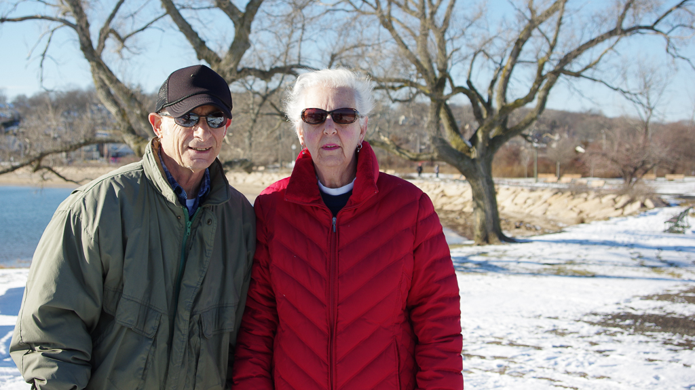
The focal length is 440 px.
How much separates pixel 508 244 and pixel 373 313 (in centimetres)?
1056

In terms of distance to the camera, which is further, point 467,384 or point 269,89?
point 269,89

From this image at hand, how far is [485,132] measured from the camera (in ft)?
37.7

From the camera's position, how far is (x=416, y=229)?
1887 mm

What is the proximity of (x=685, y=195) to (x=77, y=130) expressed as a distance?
2509cm

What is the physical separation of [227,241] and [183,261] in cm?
20

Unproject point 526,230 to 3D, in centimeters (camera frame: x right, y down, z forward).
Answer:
(667, 133, 1630)

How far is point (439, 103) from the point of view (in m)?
10.4

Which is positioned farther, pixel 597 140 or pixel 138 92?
pixel 597 140

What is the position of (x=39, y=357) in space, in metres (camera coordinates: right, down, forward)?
(-1.03, 0.54, 1.46)

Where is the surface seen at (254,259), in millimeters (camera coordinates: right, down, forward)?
(-425, 294, 2002)

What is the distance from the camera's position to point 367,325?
1.78 m

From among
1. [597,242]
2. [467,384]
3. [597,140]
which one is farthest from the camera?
[597,140]

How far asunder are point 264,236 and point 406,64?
9527 millimetres

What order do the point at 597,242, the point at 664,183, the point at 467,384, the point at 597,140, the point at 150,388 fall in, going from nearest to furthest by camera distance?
the point at 150,388 → the point at 467,384 → the point at 597,242 → the point at 664,183 → the point at 597,140

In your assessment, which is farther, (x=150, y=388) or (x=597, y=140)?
(x=597, y=140)

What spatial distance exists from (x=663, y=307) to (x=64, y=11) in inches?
441

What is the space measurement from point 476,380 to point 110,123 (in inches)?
381

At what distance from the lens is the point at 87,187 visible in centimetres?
167

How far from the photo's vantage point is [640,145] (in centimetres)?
2016

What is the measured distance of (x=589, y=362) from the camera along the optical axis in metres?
3.95

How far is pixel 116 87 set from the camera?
8312 millimetres

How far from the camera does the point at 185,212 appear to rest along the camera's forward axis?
1.81 meters
